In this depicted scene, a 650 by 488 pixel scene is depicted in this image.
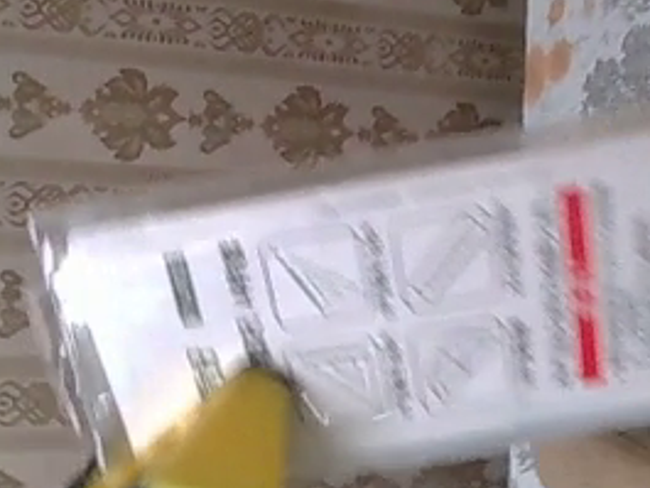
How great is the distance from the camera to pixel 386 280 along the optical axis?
234mm

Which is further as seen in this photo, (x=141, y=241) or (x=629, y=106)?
(x=629, y=106)

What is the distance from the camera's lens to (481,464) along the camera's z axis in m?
0.802

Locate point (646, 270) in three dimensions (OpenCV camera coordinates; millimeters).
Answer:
(80, 7, 233)

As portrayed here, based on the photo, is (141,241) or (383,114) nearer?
(141,241)

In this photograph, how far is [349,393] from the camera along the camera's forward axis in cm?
24.5

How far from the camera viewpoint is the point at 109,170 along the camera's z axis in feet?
2.337

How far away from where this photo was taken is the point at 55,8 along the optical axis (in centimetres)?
69.9

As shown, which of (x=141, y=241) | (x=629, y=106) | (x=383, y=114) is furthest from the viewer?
(x=383, y=114)

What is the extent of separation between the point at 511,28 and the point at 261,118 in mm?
233

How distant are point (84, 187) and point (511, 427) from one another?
51.9 centimetres

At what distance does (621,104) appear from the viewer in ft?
1.993

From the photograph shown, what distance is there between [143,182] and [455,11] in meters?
0.292

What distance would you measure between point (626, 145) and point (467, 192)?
0.040m

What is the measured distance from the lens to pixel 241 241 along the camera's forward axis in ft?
0.760

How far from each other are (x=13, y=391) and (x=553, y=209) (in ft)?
1.821

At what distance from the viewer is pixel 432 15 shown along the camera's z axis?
0.782 m

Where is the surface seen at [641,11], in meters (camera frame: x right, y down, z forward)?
(0.201, -0.148, 0.589)

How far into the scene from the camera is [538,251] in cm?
23.1

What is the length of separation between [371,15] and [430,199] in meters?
0.566

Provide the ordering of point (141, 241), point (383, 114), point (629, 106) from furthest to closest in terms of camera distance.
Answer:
1. point (383, 114)
2. point (629, 106)
3. point (141, 241)

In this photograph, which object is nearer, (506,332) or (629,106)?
(506,332)

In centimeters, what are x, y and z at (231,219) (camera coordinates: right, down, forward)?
(-2.2, -0.6, 23.0)
